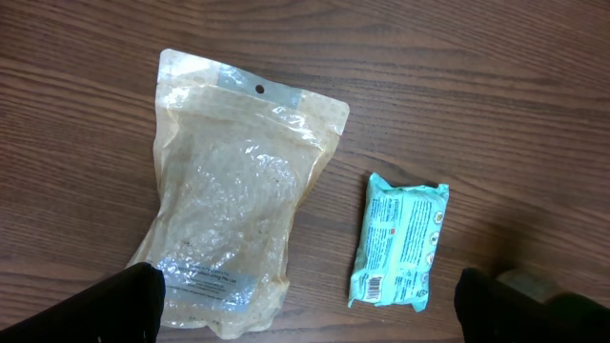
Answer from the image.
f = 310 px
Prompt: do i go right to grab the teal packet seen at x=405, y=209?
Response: yes

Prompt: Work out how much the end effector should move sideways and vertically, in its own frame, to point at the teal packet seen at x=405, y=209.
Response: 8.9 centimetres to the right, 7.8 centimetres down

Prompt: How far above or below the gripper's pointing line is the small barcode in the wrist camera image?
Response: 15.7 centimetres down

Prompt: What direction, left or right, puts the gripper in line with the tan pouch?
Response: left

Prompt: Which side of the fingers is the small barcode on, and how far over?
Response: 6.4 centimetres to the right

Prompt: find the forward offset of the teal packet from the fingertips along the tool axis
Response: 16.2 centimetres

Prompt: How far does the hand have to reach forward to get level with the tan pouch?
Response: 16.9 centimetres

